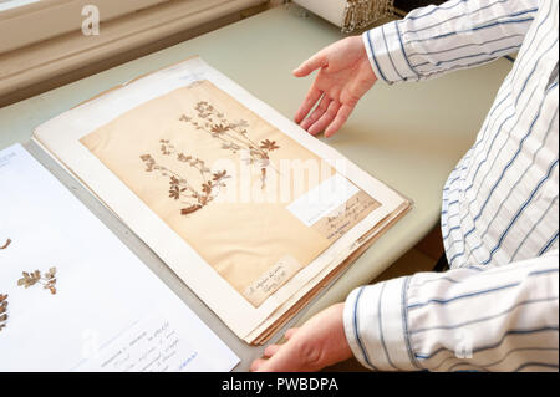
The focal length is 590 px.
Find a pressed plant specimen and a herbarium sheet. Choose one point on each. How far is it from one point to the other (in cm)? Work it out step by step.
Pressed plant specimen: pixel (233, 136), depth: about 80.4 cm
Herbarium sheet: pixel (220, 188), depth: about 74.3 cm
Gap across the image: about 7.3 cm
Depth gap = 80.4 - 74.3 = 6.1 cm
Distance = sqrt(gap across the image^2 + depth gap^2) = sqrt(7.3^2 + 6.1^2) = 9.5 cm
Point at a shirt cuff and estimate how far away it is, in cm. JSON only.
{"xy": [380, 326], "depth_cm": 62.0}
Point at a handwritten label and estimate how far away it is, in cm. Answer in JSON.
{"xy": [146, 351], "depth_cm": 61.0}
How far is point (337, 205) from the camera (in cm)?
74.0
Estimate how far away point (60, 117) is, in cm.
79.5
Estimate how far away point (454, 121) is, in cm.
88.9
